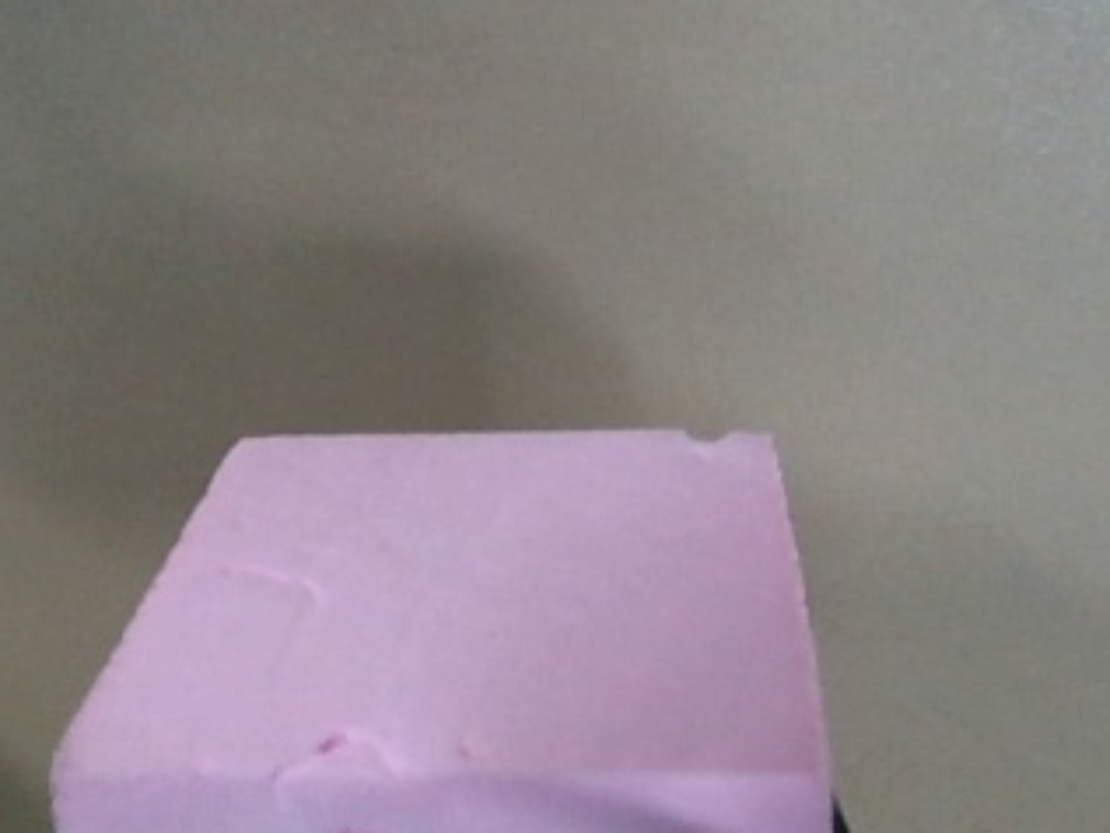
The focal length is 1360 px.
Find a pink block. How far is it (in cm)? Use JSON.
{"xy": [442, 778], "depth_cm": 10.6}
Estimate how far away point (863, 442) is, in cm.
23.8
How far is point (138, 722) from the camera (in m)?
0.113
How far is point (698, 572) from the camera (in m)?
0.132
